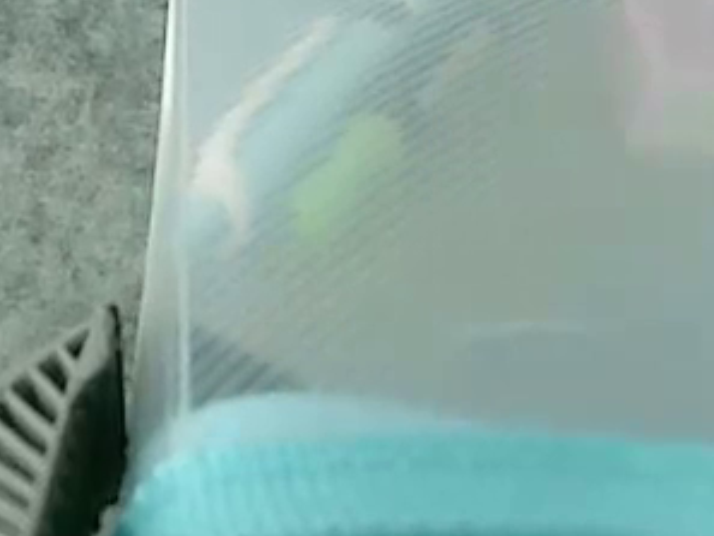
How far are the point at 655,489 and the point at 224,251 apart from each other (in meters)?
0.081

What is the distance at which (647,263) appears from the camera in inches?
6.58

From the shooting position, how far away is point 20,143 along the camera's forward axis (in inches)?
7.87

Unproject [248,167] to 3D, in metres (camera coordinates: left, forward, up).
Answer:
(0.017, 0.169, 0.016)

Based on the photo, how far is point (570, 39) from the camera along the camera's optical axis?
18.3 cm

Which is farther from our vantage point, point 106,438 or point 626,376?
point 626,376

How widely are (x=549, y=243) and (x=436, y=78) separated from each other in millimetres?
34

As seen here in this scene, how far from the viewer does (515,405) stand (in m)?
0.154

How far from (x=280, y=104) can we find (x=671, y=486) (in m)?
0.097

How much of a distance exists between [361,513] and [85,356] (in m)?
0.036

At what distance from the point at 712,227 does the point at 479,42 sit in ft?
0.153

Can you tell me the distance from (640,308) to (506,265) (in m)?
0.020

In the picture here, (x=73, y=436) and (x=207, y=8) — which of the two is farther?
(x=207, y=8)

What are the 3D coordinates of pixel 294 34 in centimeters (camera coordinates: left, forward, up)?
(1.0, 18.2, 4.0)

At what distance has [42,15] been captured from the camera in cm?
20.9

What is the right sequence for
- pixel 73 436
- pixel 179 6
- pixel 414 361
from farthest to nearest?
1. pixel 179 6
2. pixel 414 361
3. pixel 73 436

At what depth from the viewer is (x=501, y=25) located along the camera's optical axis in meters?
0.184

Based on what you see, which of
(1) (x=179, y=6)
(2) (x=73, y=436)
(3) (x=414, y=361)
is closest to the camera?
(2) (x=73, y=436)

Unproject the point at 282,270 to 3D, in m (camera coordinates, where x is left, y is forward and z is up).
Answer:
(0.011, 0.161, 0.000)

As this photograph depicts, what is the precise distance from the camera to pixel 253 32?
182 millimetres

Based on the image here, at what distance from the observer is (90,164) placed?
0.199m

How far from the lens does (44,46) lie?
20.7cm

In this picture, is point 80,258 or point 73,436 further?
point 80,258
